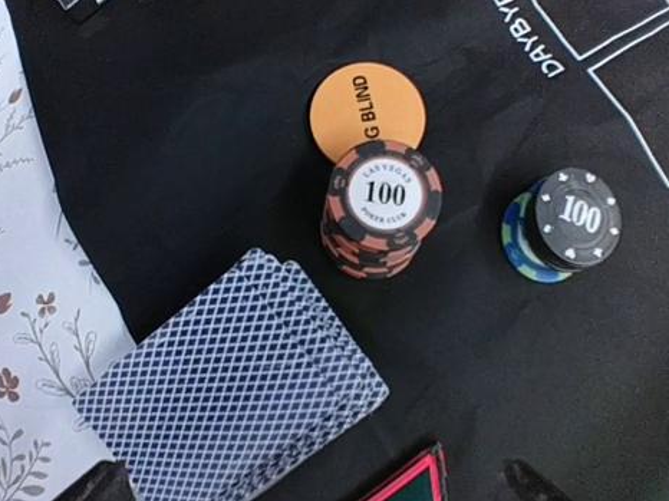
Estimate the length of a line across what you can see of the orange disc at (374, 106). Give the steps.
Real span ~ 4.8 cm
Edges: (310, 118), (421, 99)
Span in pixels = sqrt((421 - 310)**2 + (118 - 99)**2) = 113 px
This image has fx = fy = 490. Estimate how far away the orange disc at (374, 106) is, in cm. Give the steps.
Depth = focal length * real span / span in pixels = 490 * 4.8 / 113 = 20.8 cm
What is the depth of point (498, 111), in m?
0.202
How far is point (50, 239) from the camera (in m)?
0.206
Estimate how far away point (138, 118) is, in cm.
20.9
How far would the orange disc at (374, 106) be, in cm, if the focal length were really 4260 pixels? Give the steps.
Depth = focal length * real span / span in pixels = 4260 * 4.8 / 113 = 181.0 cm
